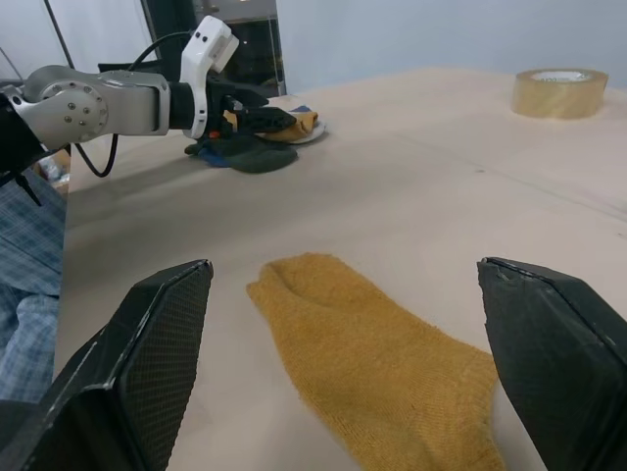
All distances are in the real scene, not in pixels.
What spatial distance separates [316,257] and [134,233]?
0.174m

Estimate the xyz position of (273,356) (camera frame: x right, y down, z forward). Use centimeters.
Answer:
(-1.7, 6.2, 20.0)

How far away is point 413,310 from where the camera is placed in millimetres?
221

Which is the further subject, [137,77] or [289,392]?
[137,77]

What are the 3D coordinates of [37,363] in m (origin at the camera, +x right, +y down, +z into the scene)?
(-0.497, 0.236, 0.710)

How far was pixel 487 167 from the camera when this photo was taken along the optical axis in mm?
377

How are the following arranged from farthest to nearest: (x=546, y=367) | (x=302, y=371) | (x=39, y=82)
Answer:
1. (x=39, y=82)
2. (x=302, y=371)
3. (x=546, y=367)

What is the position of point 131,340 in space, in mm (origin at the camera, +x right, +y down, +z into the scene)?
(-28, 17, 62)

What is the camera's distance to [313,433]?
0.162 metres

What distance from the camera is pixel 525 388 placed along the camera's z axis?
0.076 metres

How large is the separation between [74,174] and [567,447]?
0.552 m

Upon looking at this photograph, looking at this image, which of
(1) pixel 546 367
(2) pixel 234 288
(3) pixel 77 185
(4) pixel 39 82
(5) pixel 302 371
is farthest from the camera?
(3) pixel 77 185

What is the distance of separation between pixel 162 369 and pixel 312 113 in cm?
44.0

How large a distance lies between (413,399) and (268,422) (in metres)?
0.063

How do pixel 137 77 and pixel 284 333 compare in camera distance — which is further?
pixel 137 77

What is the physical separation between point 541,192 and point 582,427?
30.9 centimetres

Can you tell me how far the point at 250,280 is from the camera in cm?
25.8

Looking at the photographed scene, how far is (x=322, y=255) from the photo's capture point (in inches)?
10.36

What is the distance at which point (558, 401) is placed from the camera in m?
0.067

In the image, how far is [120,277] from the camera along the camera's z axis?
280 millimetres

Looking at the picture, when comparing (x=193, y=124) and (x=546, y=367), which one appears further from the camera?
(x=193, y=124)

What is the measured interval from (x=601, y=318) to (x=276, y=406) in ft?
0.465

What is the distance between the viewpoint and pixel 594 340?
0.202 ft
